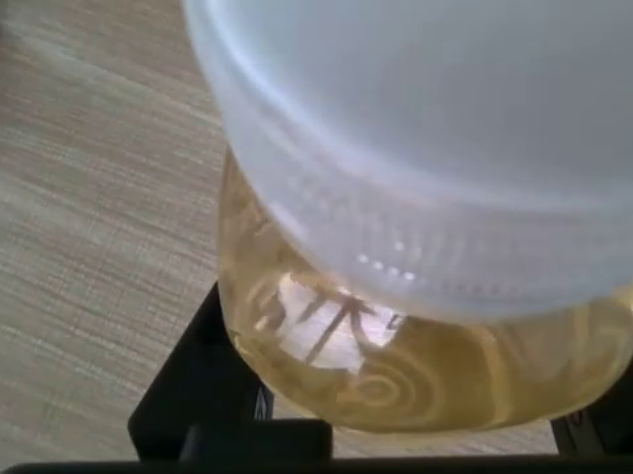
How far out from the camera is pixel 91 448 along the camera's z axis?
199 mm

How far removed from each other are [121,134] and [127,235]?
0.171 feet

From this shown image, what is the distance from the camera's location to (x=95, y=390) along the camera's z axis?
0.202m

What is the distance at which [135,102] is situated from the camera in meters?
0.228

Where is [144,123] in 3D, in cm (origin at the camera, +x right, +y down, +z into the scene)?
(-8.6, -5.7, 22.5)

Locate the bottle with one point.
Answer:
[438,328]

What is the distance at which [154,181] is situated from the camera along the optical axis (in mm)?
218

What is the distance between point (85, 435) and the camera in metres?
0.200

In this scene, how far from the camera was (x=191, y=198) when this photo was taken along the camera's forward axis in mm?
213

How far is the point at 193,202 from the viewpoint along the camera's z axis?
212mm

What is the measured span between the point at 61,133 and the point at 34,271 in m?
0.071

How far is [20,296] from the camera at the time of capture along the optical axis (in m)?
0.216

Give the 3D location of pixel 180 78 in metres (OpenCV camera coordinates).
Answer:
(-0.069, -0.081, 0.227)

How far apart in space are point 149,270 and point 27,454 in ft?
0.313

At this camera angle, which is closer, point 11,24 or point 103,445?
point 103,445

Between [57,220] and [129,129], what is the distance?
56mm
